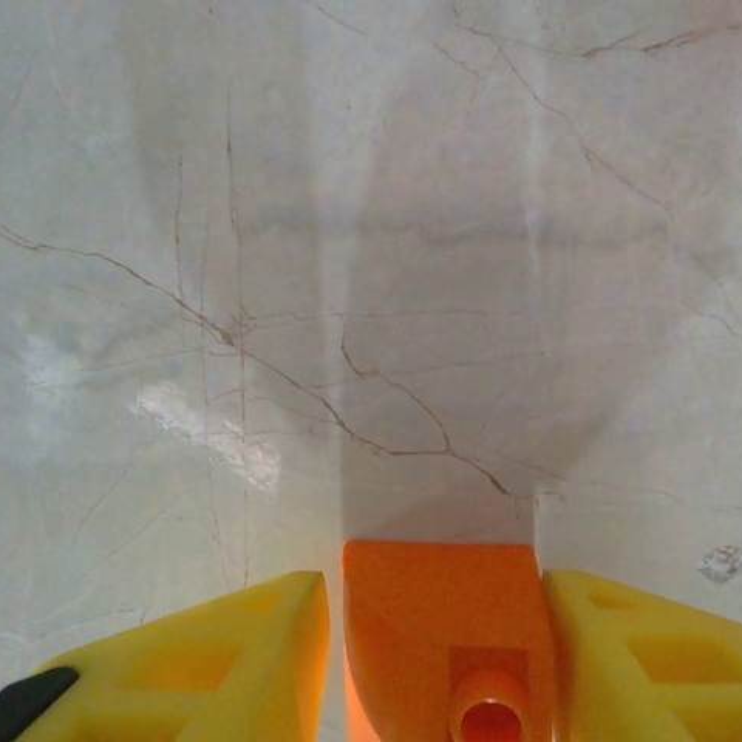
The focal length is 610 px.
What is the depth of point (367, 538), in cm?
10.2
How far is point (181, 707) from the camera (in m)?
0.06
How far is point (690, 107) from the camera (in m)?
0.09
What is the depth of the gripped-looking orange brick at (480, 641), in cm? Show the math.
Actual size ≈ 3.0 cm
Opposite edges: (345, 641), (554, 641)
Size in pixels = 554 − 345 = 209 px
Depth = focal length × actual size ÷ size in pixels = 610 × 3.0 ÷ 209 = 8.8 cm
